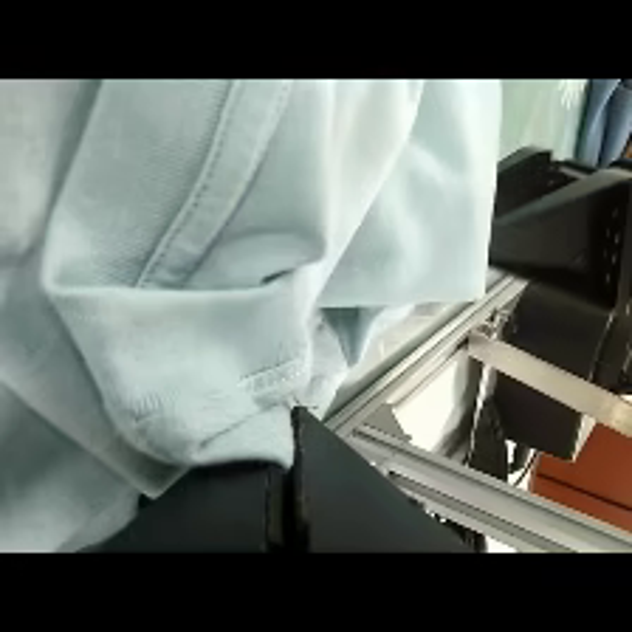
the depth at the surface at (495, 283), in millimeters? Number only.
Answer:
560
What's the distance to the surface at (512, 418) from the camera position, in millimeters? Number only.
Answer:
578
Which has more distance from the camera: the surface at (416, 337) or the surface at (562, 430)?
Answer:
surface at (562, 430)
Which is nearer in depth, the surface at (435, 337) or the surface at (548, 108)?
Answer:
surface at (435, 337)
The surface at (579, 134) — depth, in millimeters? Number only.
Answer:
657
